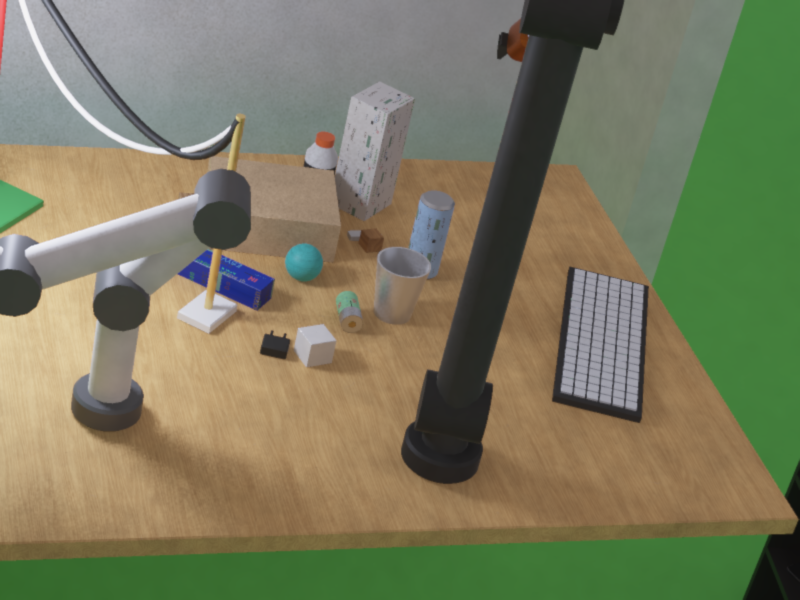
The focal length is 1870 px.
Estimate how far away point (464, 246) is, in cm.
297.7
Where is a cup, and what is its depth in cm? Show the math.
Position in the image: (399, 283)
Opposite edges: (399, 324), (405, 248)
Span in pixels = √((405 − 399)² + (324 − 248)²) = 76 px
Real span ≈ 11.4 cm
Depth = focal length × real span ÷ span in pixels = 1870 × 11.4 ÷ 76 = 280.5 cm
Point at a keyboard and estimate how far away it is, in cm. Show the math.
Position in the image: (602, 345)
Opposite edges: (559, 339), (645, 349)
Span in pixels = √((645 − 559)² + (349 − 339)²) = 87 px
Real span ≈ 13.4 cm
Depth = focal length × real span ÷ span in pixels = 1870 × 13.4 ÷ 87 = 288.0 cm
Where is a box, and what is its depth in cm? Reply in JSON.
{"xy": [288, 208], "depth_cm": 283.5}
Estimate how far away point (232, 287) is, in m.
2.716
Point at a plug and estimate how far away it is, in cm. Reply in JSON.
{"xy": [275, 345], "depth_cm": 262.6}
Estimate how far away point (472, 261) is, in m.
2.296
